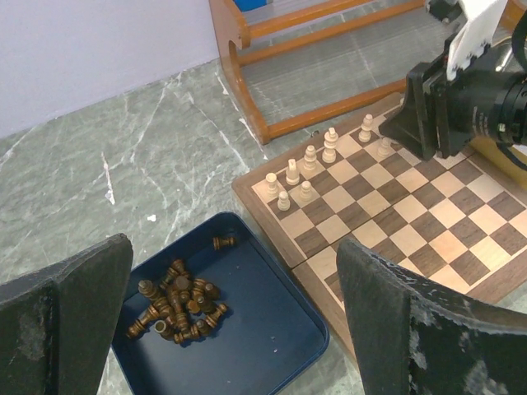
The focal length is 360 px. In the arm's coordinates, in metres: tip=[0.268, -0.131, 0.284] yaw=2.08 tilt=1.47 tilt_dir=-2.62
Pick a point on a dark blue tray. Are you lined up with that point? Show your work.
Dark blue tray: at (286, 346)
Going straight down, the gripper lands at: (266, 356)
Offset right in the image ≈ 0.022 m
Offset up in the image ≈ 0.009 m
Image right, in the arm's axes = (cos(yaw), sin(yaw)) = (cos(2.08), sin(2.08)) = (-0.487, 0.873)
Image up, in the arm's axes = (-sin(yaw), cos(yaw)) = (-0.873, -0.487)
Move = offset right × image right + offset up × image up = 0.022 × (-0.487, 0.873) + 0.009 × (-0.873, -0.487) = (-0.019, 0.015) m
New position = tip + move = (0.268, -0.131) + (-0.019, 0.015) = (0.249, -0.116) m
Distance to move = √((-0.019)² + 0.015²) = 0.024 m
Lined up (within 0.02 m)? 0.024 ≥ 0.02, so no
